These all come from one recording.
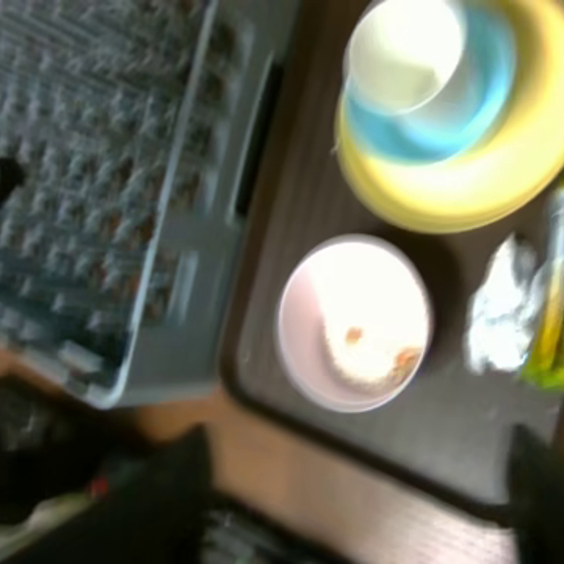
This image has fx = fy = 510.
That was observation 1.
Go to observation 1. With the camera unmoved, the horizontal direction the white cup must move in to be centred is left.
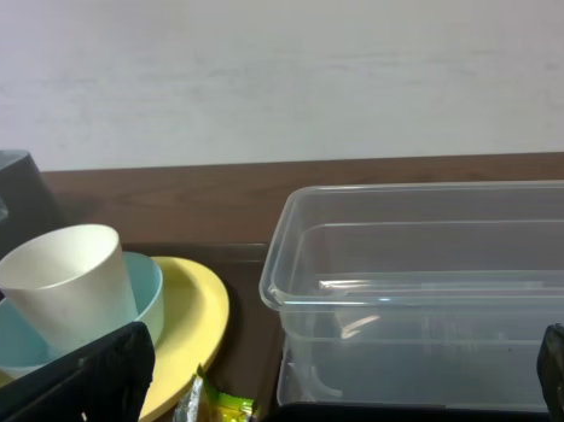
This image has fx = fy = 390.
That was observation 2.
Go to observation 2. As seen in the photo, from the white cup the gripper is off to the right.
